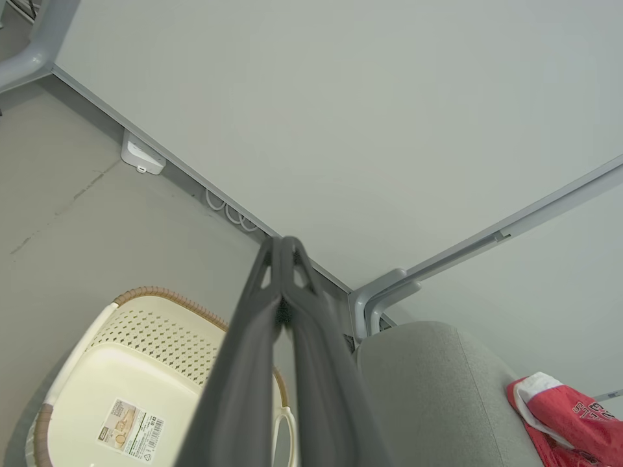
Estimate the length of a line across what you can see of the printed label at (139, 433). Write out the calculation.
True size ~ 7.9 cm
Endpoints: (106, 418), (157, 442)
Size in pixels = sqrt((157 - 106)**2 + (442 - 418)**2) = 56 px
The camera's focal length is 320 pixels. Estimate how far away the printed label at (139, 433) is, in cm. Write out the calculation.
Distance = focal length * true size / size in pixels = 320 * 7.9 / 56 = 45.1 cm
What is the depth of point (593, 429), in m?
0.45
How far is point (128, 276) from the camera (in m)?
0.56
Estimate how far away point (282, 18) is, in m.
0.53
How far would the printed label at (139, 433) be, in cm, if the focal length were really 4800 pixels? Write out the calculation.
Distance = focal length * true size / size in pixels = 4800 * 7.9 / 56 = 677.1 cm
